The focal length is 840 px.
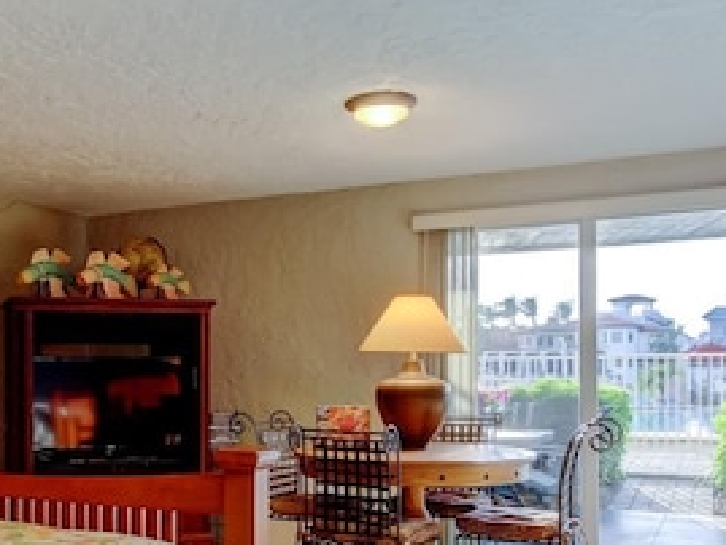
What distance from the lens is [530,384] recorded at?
188 inches

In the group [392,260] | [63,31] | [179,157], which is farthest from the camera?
[392,260]

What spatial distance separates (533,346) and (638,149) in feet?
3.69

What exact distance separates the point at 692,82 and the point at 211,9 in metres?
1.91

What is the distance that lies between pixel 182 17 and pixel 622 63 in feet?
5.17

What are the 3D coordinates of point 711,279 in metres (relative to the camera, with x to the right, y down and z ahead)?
(1.70, 0.06, 4.57)

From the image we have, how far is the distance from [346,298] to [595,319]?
134 centimetres

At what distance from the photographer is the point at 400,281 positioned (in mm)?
4921

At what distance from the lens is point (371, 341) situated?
12.6 feet

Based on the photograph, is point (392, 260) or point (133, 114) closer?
point (133, 114)

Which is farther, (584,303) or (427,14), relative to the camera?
(584,303)

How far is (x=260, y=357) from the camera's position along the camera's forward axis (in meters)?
5.17

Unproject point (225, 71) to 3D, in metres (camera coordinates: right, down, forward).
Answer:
(-0.51, -0.72, 3.05)

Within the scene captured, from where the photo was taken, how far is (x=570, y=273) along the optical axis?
4.77 m

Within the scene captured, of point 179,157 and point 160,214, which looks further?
point 160,214

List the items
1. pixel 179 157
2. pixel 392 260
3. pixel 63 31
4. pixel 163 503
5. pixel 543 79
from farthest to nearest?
pixel 392 260 > pixel 179 157 > pixel 543 79 > pixel 63 31 > pixel 163 503

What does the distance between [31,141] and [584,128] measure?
2.51 meters

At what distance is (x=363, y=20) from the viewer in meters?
2.69

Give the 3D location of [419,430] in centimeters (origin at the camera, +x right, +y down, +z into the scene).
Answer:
(23, 69, 368)

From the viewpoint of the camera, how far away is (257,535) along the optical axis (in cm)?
214

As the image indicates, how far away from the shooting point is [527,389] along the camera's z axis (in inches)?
188

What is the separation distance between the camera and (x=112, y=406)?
476 cm

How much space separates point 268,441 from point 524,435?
1.46 meters
